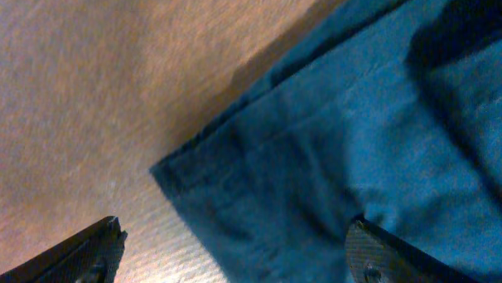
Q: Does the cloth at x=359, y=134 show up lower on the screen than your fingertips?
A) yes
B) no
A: B) no
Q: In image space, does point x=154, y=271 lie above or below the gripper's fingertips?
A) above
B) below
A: B) below
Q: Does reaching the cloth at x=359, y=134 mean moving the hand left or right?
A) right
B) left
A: A) right
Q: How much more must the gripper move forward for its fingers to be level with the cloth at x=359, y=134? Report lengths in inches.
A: 0.6in
